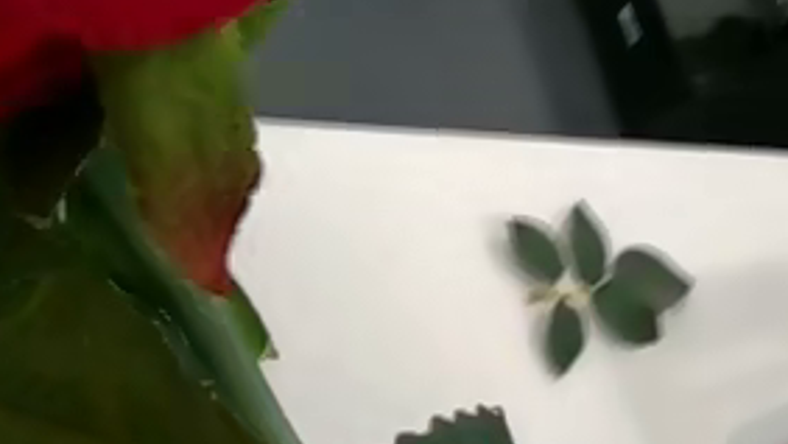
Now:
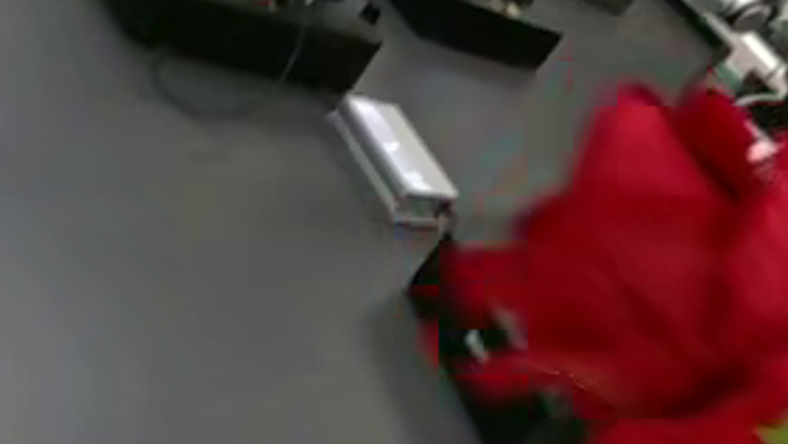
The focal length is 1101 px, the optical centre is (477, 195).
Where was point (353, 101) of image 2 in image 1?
out of view
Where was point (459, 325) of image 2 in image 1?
out of view
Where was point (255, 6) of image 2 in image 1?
out of view
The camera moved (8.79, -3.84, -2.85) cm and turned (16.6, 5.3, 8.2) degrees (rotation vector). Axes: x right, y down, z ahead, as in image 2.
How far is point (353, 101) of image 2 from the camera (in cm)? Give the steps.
Match in image 1: out of view, so can't triangulate
Estimated depth: about 283.2 cm
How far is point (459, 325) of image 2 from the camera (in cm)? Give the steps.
Match in image 1: out of view, so can't triangulate
Estimated depth: about 228.3 cm
